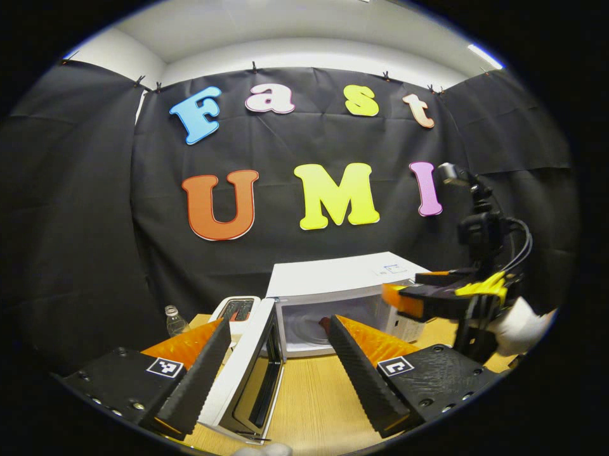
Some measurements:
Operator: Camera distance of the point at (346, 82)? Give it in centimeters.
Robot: 77.1 centimetres
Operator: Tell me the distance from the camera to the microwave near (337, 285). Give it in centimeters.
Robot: 41.4 centimetres
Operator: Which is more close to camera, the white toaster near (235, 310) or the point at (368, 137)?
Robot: The white toaster near (235, 310)
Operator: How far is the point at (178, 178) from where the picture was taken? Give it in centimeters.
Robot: 66.4 centimetres
